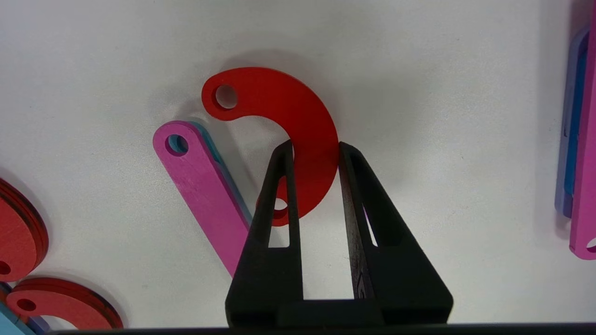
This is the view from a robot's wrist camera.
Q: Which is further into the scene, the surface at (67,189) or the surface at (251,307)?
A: the surface at (67,189)
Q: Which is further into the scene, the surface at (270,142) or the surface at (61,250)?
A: the surface at (61,250)
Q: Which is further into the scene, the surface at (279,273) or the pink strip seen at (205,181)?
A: the pink strip seen at (205,181)
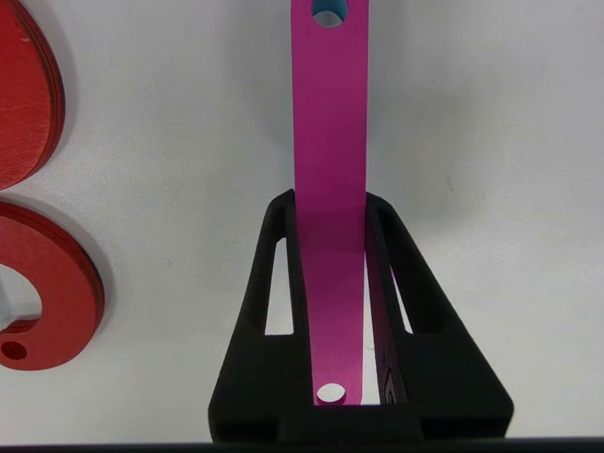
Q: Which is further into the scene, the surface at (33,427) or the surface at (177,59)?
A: the surface at (33,427)
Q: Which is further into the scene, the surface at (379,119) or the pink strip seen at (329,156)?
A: the surface at (379,119)
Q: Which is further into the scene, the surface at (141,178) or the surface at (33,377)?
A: the surface at (33,377)
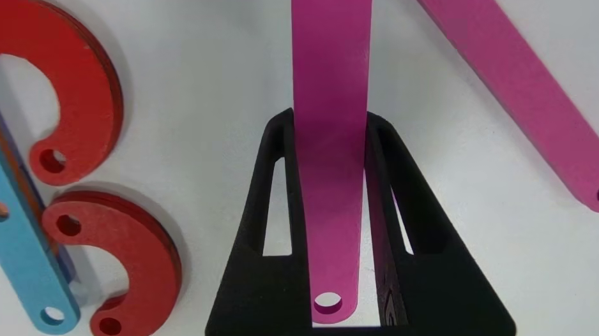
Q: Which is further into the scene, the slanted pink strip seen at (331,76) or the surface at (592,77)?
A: the surface at (592,77)
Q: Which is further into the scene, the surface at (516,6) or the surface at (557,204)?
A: the surface at (557,204)
